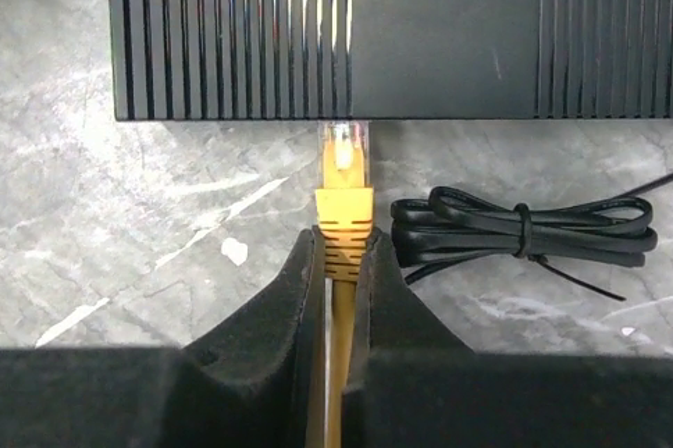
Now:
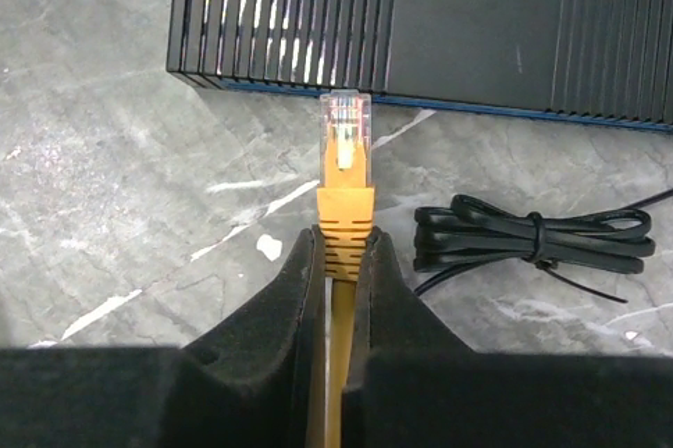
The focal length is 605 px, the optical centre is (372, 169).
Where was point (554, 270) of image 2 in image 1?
[544, 263]
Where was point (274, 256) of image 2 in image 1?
[240, 260]
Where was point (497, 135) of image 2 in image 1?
[472, 123]
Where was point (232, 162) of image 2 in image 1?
[190, 164]
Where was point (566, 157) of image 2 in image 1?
[551, 143]
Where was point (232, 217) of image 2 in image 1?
[194, 222]
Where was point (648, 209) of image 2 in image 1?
[647, 196]
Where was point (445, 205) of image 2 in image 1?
[421, 198]
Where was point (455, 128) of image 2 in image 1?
hidden
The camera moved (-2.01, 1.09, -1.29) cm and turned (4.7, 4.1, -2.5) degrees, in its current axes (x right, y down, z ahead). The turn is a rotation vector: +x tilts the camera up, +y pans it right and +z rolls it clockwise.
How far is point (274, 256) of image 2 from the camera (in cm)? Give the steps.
Same point in image 1: (240, 260)
Lens distortion: small
Corrected for the turn = (240, 260) rotated by (-4.7, -4.1, 2.5) degrees = (186, 307)
Disparity in x = 186 − 274 = -88 px
Pixels from centre = 186 − 372 = -186 px
Depth = (focal length × move right − pixels from centre × move ahead) ÷ disparity = (605 × (-2.01) − (-186) × (-1.29)) ÷ (-88) = (-1216.05 − 239.94) ÷ (-88) = -1455.99 ÷ (-88) = 16.5 cm
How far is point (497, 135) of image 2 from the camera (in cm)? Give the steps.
Same point in image 1: (472, 123)
Lens distortion: small
Corrected for the turn = (472, 123) rotated by (-4.7, -4.1, 2.5) degrees = (429, 176)
Disparity in x = 429 − 497 = -68 px
Pixels from centre = 429 − 372 = 57 px
Depth = (focal length × move right − pixels from centre × move ahead) ÷ disparity = (605 × (-2.01) − 57 × (-1.29)) ÷ (-68) = (-1216.05 − (-73.53)) ÷ (-68) = -1142.52 ÷ (-68) = 16.8 cm
